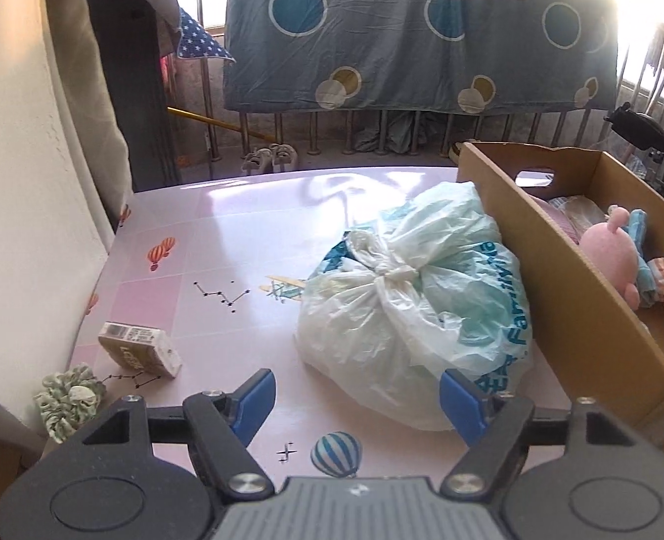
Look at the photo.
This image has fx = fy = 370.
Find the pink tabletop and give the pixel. [235, 244]
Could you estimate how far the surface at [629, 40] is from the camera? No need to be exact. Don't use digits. one thousand seventy-six millimetres
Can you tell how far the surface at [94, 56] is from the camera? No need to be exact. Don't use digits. three hundred sixty-two millimetres
